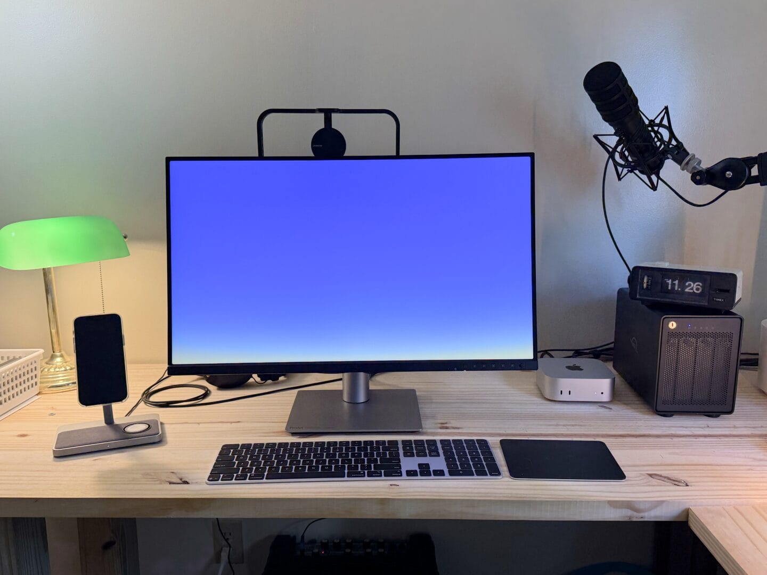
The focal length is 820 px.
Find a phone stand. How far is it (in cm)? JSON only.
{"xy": [107, 434], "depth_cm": 125.5}
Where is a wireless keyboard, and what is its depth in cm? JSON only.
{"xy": [353, 460], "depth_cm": 118.3}
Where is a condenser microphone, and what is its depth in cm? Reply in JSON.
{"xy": [624, 116], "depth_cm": 138.4}
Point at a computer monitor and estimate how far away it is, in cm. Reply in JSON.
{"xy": [350, 273], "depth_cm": 129.3}
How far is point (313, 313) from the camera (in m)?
1.299
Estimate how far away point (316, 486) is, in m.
1.129
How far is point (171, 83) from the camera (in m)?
1.563
